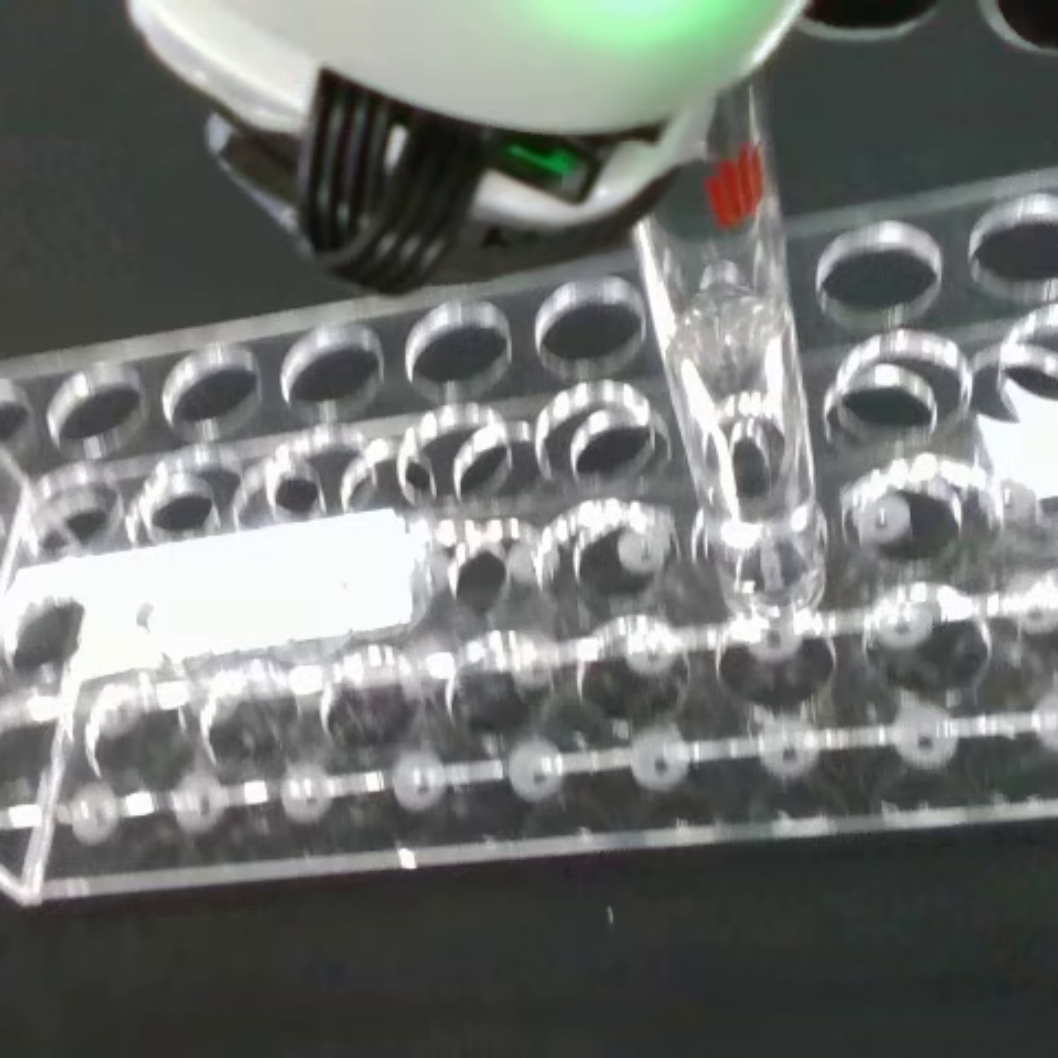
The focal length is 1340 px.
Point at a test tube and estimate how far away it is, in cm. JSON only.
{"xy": [713, 241], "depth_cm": 15.2}
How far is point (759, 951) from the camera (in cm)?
23.8
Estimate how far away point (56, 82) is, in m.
0.474
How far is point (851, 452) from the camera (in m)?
0.232
